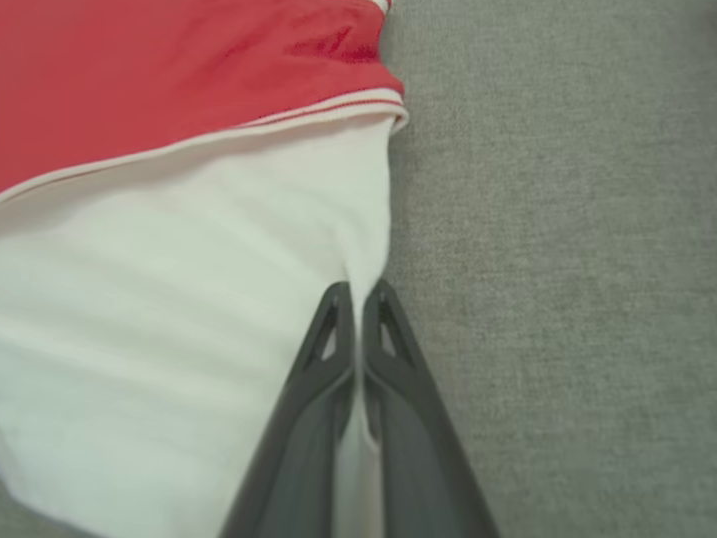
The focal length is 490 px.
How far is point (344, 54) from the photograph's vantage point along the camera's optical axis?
0.583ft

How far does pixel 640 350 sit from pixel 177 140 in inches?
5.75

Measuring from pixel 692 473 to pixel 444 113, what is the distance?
0.12m

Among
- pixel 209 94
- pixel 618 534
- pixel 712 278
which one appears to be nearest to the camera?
pixel 618 534

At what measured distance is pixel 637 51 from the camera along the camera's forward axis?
17.1 centimetres

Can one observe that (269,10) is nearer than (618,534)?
No

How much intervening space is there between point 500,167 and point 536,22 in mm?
79

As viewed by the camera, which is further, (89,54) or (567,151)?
(89,54)

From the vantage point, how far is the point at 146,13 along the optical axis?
20.4cm

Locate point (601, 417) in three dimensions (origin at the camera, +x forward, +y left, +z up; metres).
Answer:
(0.109, -0.052, -0.032)

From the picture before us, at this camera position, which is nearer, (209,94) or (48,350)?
(48,350)

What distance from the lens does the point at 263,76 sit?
6.87 inches

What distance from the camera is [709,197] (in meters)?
0.14

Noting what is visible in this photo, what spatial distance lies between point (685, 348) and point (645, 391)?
1.5 centimetres

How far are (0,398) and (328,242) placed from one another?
0.313 feet

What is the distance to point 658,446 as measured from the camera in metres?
0.11

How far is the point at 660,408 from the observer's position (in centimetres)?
10.9

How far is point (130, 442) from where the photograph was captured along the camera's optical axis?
4.63 inches

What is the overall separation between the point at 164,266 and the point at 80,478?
5.7 cm

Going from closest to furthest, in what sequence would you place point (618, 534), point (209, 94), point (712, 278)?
point (618, 534)
point (712, 278)
point (209, 94)

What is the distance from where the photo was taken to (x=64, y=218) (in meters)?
0.15

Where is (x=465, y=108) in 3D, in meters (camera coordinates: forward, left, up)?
(0.163, -0.035, 0.053)

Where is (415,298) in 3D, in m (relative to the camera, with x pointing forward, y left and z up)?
(0.127, -0.014, -0.007)
